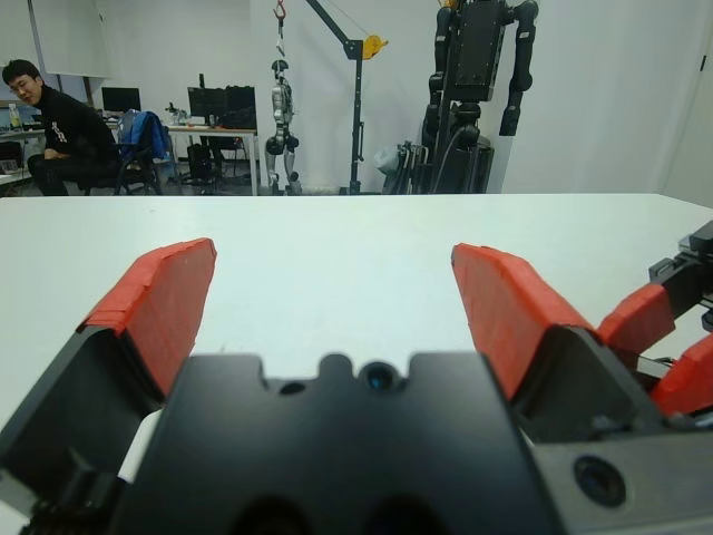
Find the real distance, not the image one, between the yellow hook located at [372, 46] and point [423, 324]. Answer: Best guess: 2.61m.
Can you tell if point [423, 324] is closer to the camera than the yellow hook located at [372, 46]? Answer: yes
Depth difference? point [687, 173] vs. point [56, 104]. Answer: Depth difference is 0.41m.
What distance is there between point [496, 208] and point [377, 139]? Answer: Straight line: 2.31m.
Now find how far point [687, 173] is from point [234, 106]. Answer: Around 3.50m, point to point.
Point [496, 208] — depth? Answer: Close to 0.63m.
Compared with point [116, 84], is point [377, 139] closer to the camera? Answer: yes
Give me the range from the camera to point [234, 106]. Answer: Estimated at 2.86m.
